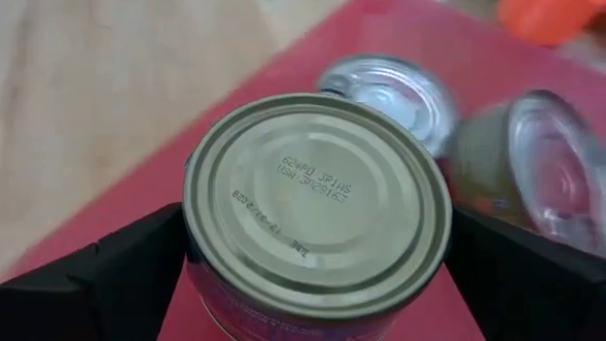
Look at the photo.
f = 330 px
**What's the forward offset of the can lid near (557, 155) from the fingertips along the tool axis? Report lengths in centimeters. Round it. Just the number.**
5

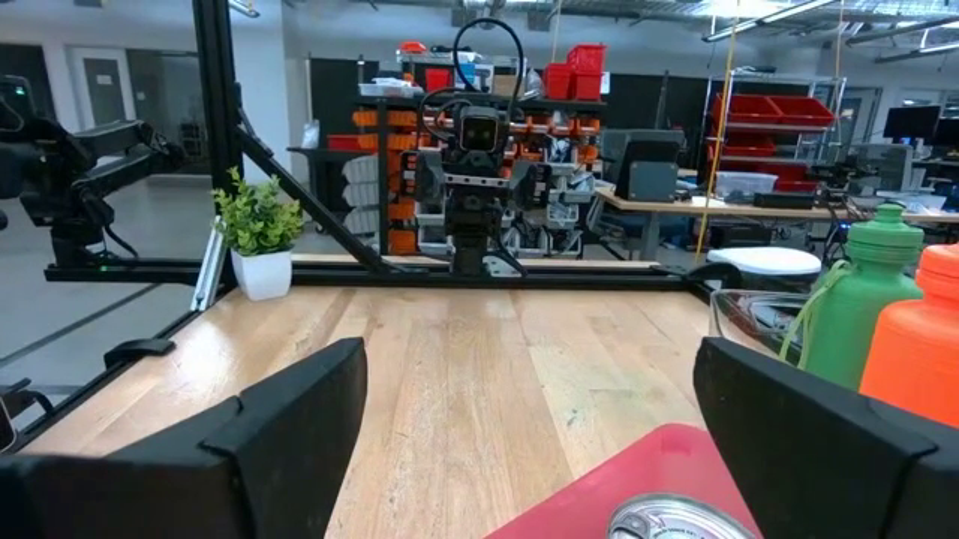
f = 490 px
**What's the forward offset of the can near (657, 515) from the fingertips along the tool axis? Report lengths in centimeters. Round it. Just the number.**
11

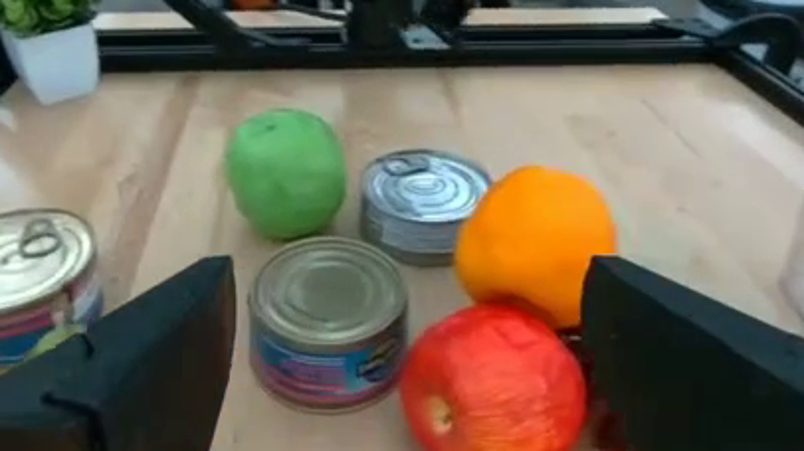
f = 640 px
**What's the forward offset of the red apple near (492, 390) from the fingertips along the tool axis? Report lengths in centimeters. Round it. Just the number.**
10

